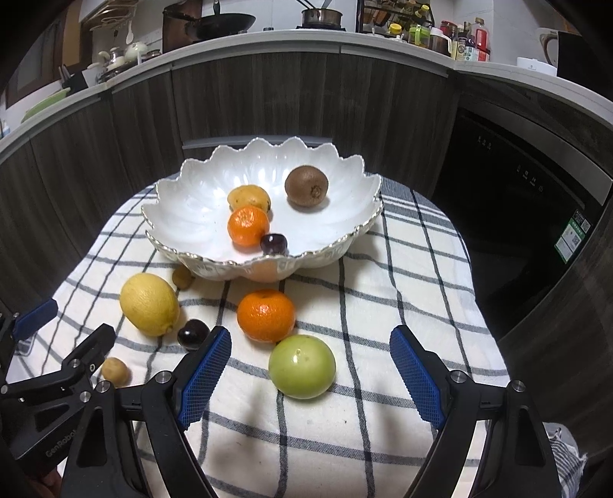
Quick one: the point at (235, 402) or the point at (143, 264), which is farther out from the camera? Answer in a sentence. My answer is the point at (143, 264).
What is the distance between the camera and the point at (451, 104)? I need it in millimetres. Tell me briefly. 554 mm from the camera.
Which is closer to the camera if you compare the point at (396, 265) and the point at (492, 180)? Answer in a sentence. It's the point at (396, 265).
